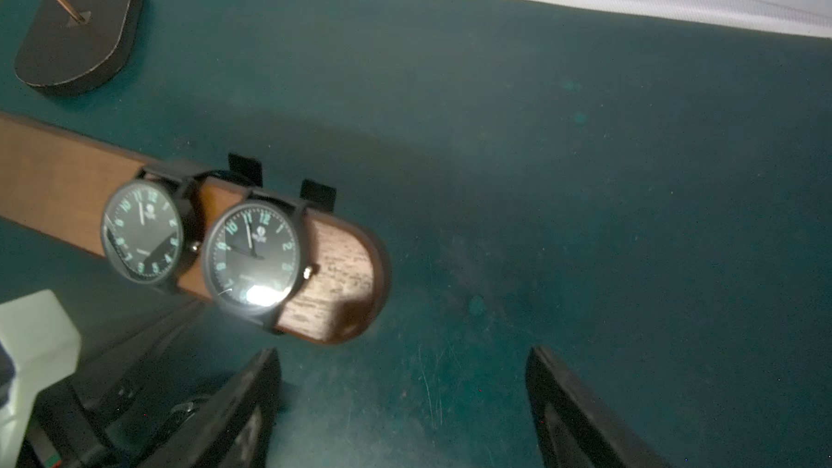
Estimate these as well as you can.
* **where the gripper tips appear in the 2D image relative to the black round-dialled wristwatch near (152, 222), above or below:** below
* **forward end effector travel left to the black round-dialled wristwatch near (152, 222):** 42 millimeters
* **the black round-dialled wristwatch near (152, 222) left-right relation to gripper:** left
